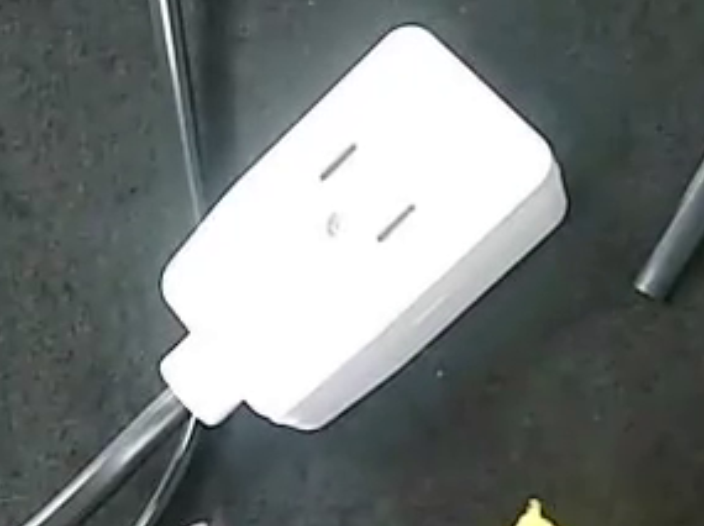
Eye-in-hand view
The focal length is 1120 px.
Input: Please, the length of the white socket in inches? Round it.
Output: ~2 inches
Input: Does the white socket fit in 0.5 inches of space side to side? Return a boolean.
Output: false
